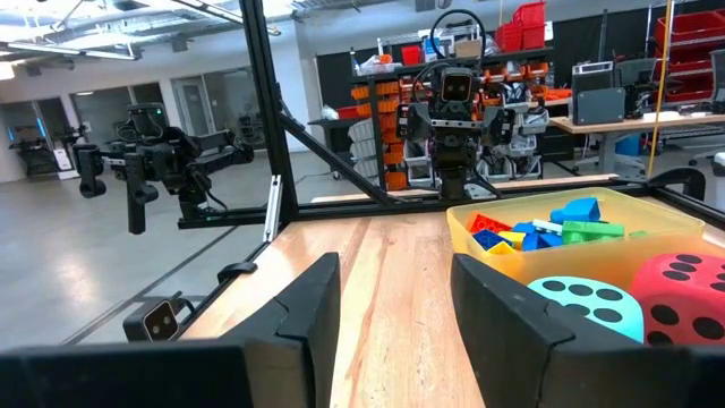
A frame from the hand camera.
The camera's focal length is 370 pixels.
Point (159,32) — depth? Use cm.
488.6 centimetres from the camera.

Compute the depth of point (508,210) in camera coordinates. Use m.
I'd say 0.576 metres.

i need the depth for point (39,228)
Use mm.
Looks like 4162 millimetres.

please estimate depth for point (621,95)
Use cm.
It's about 201.9 centimetres away.

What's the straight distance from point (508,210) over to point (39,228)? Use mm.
approx 5348 millimetres

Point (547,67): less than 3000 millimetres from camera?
yes

